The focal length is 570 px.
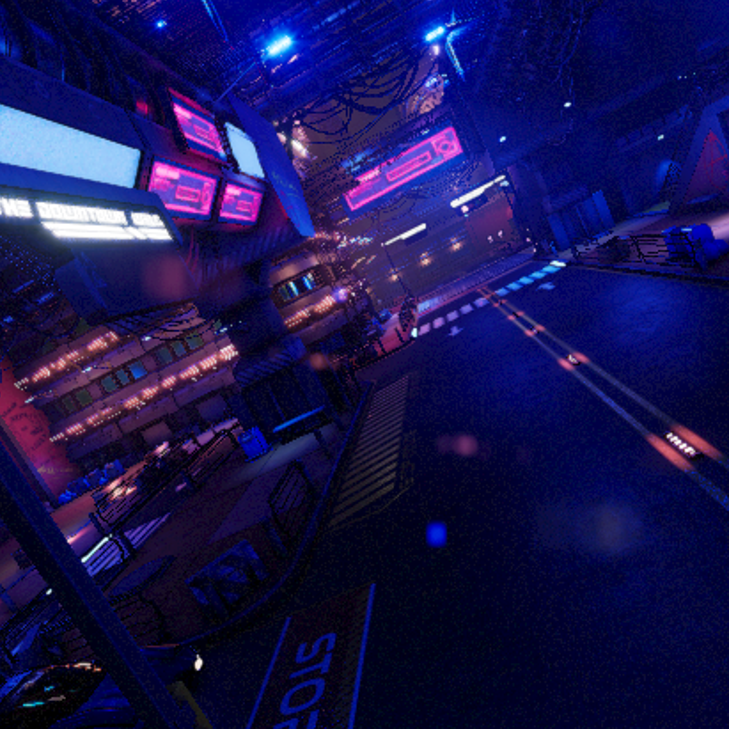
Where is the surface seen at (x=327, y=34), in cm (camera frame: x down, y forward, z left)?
(-1639, 2953, 182)

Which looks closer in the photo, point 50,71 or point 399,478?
point 50,71

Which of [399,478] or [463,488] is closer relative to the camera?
[463,488]

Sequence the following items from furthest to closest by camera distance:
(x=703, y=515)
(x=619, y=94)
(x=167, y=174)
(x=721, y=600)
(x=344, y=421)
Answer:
1. (x=619, y=94)
2. (x=344, y=421)
3. (x=167, y=174)
4. (x=703, y=515)
5. (x=721, y=600)

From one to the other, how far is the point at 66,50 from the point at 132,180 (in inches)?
101

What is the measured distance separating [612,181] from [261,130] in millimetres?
27509

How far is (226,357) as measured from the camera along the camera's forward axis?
133 ft

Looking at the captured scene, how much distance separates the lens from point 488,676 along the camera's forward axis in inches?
263

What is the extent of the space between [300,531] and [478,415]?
19.8 ft

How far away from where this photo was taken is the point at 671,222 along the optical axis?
30506mm

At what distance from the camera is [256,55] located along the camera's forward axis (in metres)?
17.7

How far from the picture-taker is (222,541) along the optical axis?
15.9 meters

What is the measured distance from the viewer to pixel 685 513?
307 inches

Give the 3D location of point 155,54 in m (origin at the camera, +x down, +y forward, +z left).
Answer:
(-8.32, 16.05, 5.63)

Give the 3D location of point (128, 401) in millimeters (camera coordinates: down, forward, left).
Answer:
(2873, 42015, 17221)

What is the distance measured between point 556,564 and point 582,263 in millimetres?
26947

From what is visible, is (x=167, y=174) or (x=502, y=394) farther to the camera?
(x=502, y=394)

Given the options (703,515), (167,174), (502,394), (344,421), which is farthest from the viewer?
(344,421)

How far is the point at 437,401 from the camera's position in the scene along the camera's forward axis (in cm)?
1976

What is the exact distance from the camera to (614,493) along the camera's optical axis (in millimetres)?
9115

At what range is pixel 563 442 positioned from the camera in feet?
38.9

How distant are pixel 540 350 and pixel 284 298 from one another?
24425 millimetres

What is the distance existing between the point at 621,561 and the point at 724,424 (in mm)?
3714
